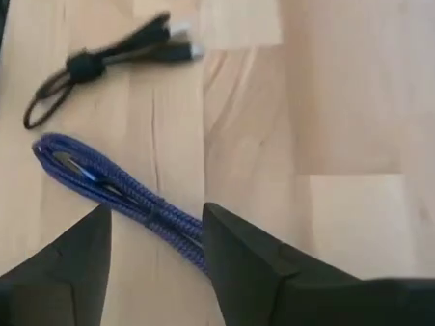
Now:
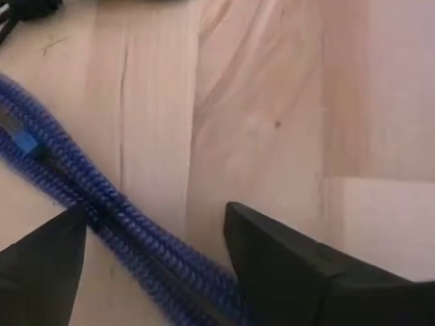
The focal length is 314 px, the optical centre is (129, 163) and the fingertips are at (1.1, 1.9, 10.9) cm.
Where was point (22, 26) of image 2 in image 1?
[78, 87]
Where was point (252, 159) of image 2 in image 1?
[246, 167]
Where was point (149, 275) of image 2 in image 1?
[187, 248]
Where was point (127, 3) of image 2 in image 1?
[151, 66]
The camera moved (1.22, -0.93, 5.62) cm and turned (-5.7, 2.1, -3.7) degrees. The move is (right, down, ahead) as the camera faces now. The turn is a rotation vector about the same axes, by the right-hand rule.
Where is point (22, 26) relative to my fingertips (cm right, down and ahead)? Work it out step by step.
Same point in image 1: (78, 87)
Lens distortion: small
With the camera's turn undone = (78, 87) rotated by (5.7, -2.1, 3.7) degrees = (71, 49)
Shift in x = 71 - 22 = 49 px
Pixels from centre = 71 - 129 = -58 px
Depth = (focal length * move right - pixels from centre * move ahead) / shift = (314 * 1.22 - (-58) * 5.62) / 49 = (383.08 - (-325.96)) / 49 = 709.04 / 49 = 14.5 cm
Right of the camera = (x - centre x) * depth / focal length = (22 - 129) * 14.5 / 314 = -4.9 cm
Down from the camera = (y - centre y) * depth / focal length = (26 - 163) * 14.5 / 314 = -6.3 cm
Offset = (right, down, depth) - fingertips = (-4.9, -6.3, 14.5) - (1.1, 1.9, 10.9) = (-6.0, -8.2, 3.6) cm
Between the fingers? no
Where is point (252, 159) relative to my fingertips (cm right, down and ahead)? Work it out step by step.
Same point in image 1: (246, 167)
Lens distortion: small
With the camera's turn undone = (246, 167) rotated by (5.7, -2.1, 3.7) degrees = (234, 143)
Shift in x = 234 - 252 = -18 px
Pixels from centre = 234 - 129 = 105 px
Depth = (focal length * move right - pixels from centre * move ahead) / shift = (314 * 1.22 - 105 * 5.62) / (-18) = (383.08 - 590.1) / (-18) = -207.02 / (-18) = 11.5 cm
Right of the camera = (x - centre x) * depth / focal length = (252 - 129) * 11.5 / 314 = 4.5 cm
Down from the camera = (y - centre y) * depth / focal length = (159 - 163) * 11.5 / 314 = -0.1 cm
Offset = (right, down, depth) - fingertips = (4.5, -0.1, 11.5) - (1.1, 1.9, 10.9) = (3.4, -2.0, 0.6) cm
Between the fingers? maybe
